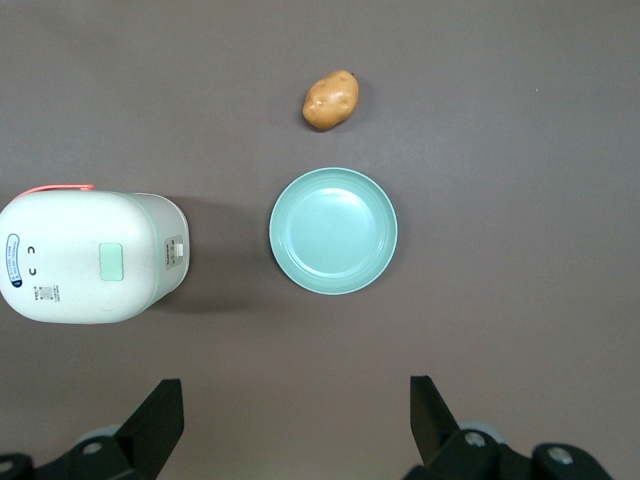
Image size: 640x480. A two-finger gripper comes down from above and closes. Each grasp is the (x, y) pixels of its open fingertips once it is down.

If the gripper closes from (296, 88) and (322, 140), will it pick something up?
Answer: No

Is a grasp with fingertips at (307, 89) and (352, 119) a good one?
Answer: Yes

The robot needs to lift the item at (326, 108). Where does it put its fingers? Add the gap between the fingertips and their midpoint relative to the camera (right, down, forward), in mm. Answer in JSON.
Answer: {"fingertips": [[318, 76], [344, 128]], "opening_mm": 86, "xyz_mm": [10, -206, 574]}

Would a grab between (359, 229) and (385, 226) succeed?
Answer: No

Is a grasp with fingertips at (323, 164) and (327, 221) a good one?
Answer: Yes

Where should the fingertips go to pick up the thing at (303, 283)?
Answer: [[342, 229], [398, 218]]

